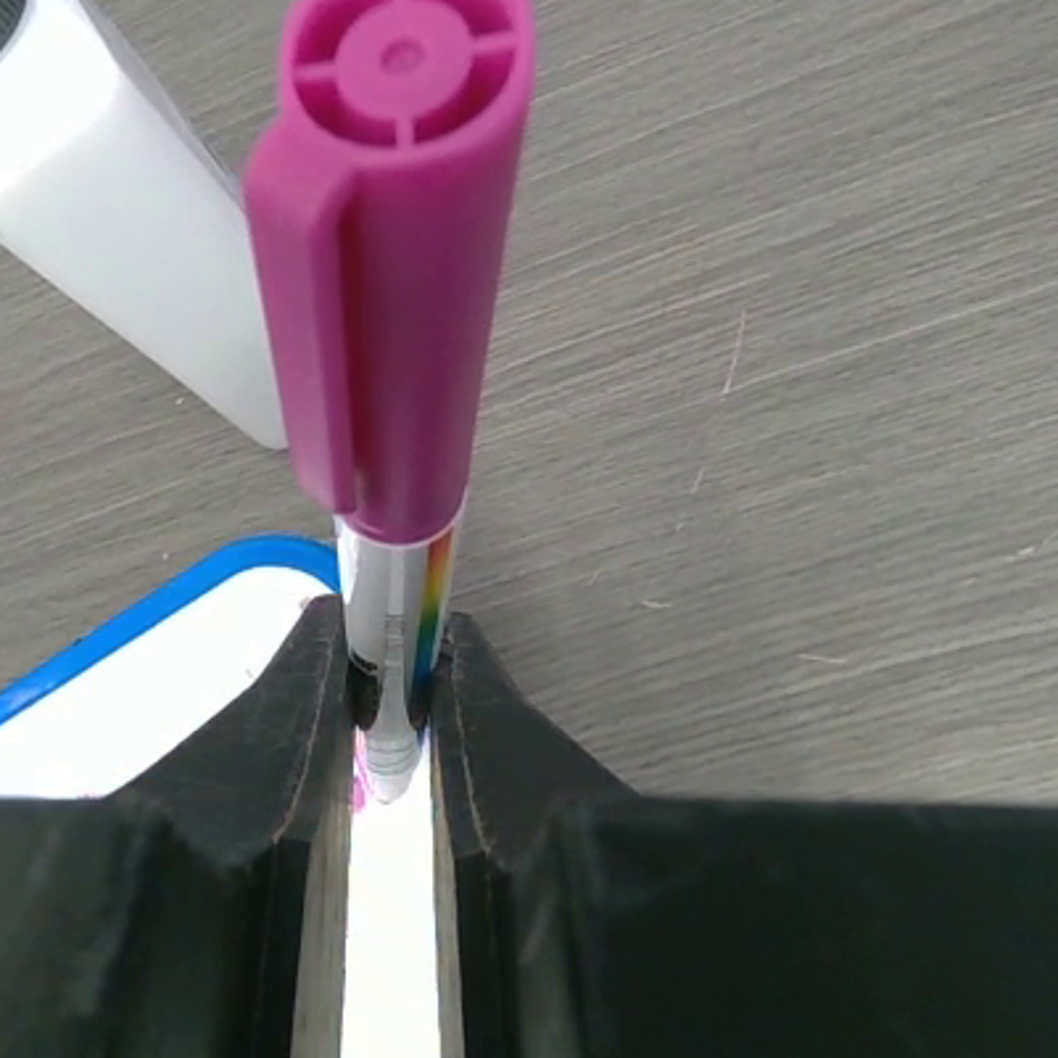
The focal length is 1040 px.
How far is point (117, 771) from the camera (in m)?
0.201
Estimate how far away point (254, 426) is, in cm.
33.1
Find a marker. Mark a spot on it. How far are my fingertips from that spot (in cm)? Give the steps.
Where the fingertips would meet: at (393, 633), depth ≈ 14.9 cm
Marker: at (389, 273), depth ≈ 5.5 cm
Forward = object depth − fingertip depth = 5.5 − 14.9 = -9.4 cm
Right of the fingertips ≈ 0.2 cm
Down from the fingertips ≈ -3.1 cm
Distance = √(forward² + right² + down²) = √((-9.4)² + 0.2² + (-3.1)²) = 9.9 cm
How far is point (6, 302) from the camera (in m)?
0.413
